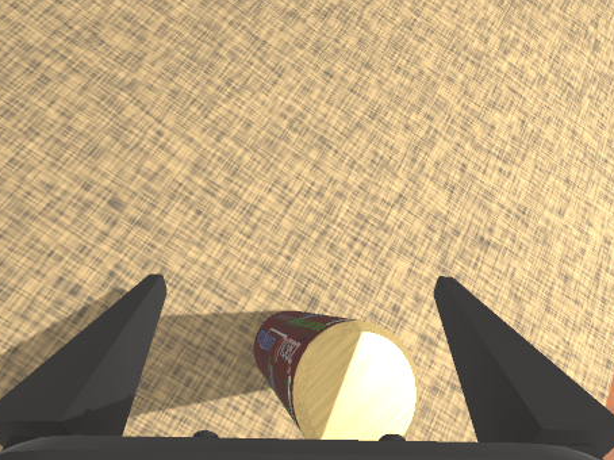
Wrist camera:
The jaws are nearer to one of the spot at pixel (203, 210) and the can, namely the can.
